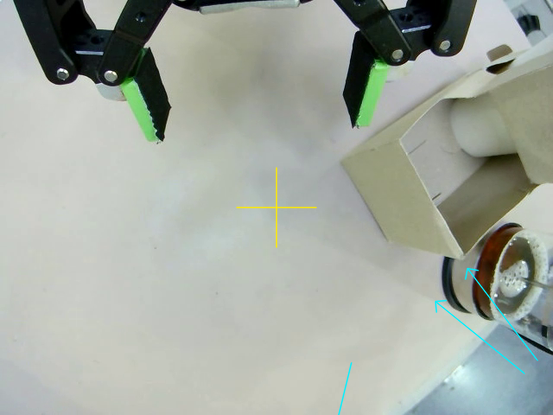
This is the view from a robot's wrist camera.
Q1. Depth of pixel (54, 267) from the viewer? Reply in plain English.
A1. I'd say 21.6 cm.

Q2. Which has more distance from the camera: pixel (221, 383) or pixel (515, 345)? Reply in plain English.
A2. Looks like pixel (515, 345).

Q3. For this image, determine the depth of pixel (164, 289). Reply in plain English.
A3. The camera is 23.1 cm from pixel (164, 289).

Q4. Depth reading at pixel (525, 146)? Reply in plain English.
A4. The depth is 16.2 cm.

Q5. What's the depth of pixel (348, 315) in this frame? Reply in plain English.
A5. Estimated at 25.5 cm.

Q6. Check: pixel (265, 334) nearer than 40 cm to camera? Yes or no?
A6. yes

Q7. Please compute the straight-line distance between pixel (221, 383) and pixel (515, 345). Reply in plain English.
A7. Roughly 196.8 cm in a straight line.

